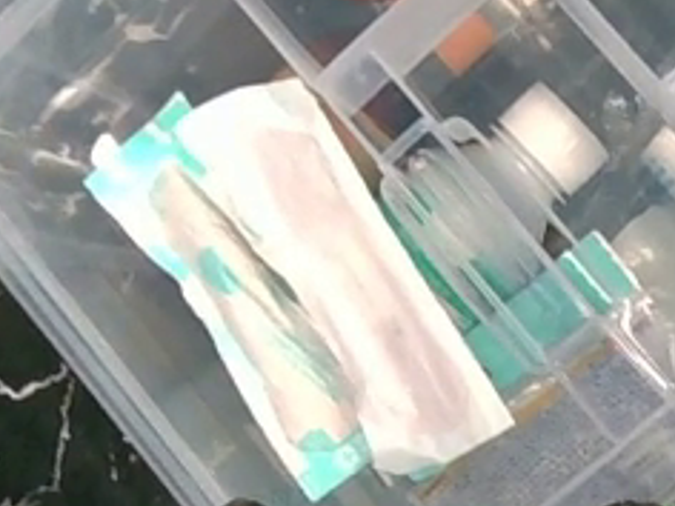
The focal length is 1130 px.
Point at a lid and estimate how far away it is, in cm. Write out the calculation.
Location: (564, 152)
Opposite edges: (521, 98), (587, 181)
Size in pixels = sqrt((587 - 521)^2 + (181 - 98)^2) = 106 px
True size ≈ 2.8 cm
Distance = focal length * true size / size in pixels = 1130 * 2.8 / 106 = 29.8 cm
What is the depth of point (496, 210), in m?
0.291
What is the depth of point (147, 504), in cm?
36.0
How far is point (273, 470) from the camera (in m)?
0.233
